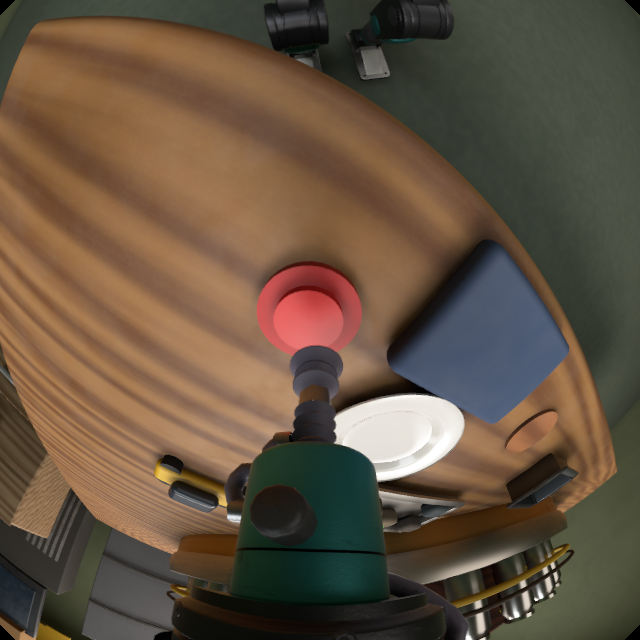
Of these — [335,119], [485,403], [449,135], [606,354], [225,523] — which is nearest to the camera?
[335,119]

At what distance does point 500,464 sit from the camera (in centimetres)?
27.5

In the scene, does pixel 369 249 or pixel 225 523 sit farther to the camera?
pixel 225 523

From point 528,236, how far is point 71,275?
48.93 inches

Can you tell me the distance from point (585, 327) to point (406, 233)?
1.728m

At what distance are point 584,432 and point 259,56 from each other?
618 millimetres

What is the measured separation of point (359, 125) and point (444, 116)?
2.757 ft

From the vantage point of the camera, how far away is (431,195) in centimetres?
12.2

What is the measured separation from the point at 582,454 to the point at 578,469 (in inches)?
5.98

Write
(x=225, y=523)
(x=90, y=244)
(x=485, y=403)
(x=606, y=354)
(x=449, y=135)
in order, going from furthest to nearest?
(x=606, y=354)
(x=449, y=135)
(x=225, y=523)
(x=485, y=403)
(x=90, y=244)

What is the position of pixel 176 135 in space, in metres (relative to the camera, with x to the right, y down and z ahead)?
(-0.077, -0.099, 0.104)

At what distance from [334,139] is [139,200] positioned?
0.116 m

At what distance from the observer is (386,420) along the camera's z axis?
202mm

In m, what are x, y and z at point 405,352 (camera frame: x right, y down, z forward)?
(0.050, 0.019, 0.149)

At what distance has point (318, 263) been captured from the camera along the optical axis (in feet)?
0.460

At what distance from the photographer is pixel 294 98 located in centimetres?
9.8

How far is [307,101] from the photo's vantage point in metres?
0.099

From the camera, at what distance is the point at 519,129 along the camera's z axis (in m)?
0.587

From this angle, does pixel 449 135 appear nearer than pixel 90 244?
No

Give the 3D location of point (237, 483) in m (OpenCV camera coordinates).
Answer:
(-0.027, 0.054, 0.073)

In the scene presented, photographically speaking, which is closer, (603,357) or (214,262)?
(214,262)

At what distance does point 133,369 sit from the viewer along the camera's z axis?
0.616ft

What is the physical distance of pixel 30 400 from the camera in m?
0.250
